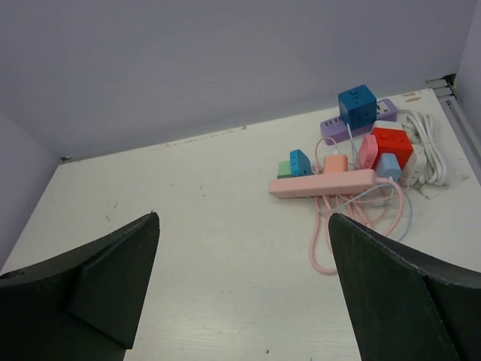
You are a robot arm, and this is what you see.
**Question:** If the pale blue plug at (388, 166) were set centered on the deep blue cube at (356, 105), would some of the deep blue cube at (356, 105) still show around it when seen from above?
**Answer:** yes

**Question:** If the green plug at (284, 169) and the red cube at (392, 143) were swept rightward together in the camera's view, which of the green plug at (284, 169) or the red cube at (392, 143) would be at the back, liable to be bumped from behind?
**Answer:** the green plug

